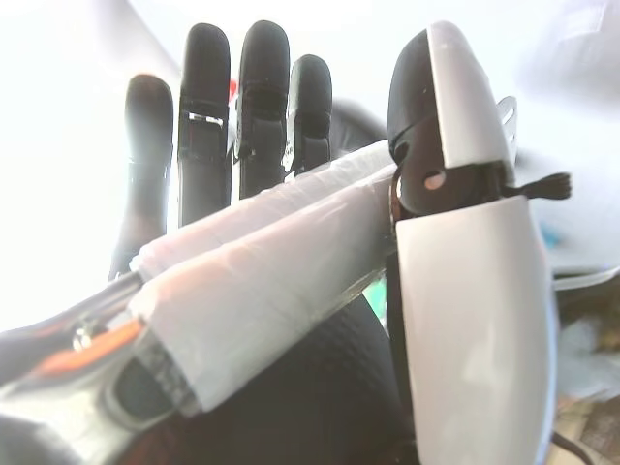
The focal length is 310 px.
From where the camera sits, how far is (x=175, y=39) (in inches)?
12.80

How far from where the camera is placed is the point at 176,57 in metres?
0.37

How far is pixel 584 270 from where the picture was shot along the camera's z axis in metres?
0.37
